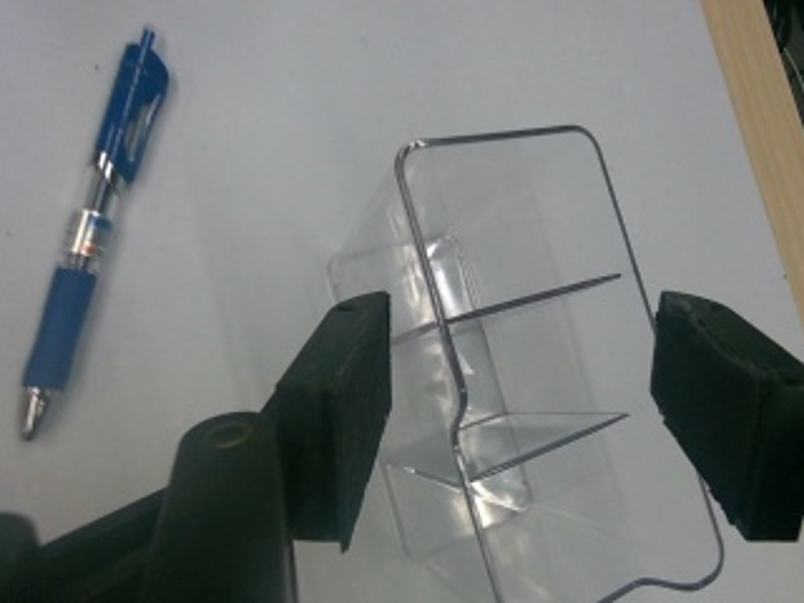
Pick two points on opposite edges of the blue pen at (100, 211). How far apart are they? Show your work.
Actual size: about 14.1 cm
Edge pixels: (29, 439), (152, 48)
Apparent size = sqrt((152 - 29)^2 + (439 - 48)^2) = 410 px
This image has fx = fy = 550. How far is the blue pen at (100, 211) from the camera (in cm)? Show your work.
Depth = focal length * actual size / apparent size = 550 * 14.1 / 410 = 18.9 cm
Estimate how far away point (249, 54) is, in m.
0.224
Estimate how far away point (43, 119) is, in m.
0.190
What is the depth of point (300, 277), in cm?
21.5
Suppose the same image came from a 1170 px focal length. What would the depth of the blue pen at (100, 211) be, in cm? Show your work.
Depth = focal length * actual size / apparent size = 1170 * 14.1 / 410 = 40.2 cm
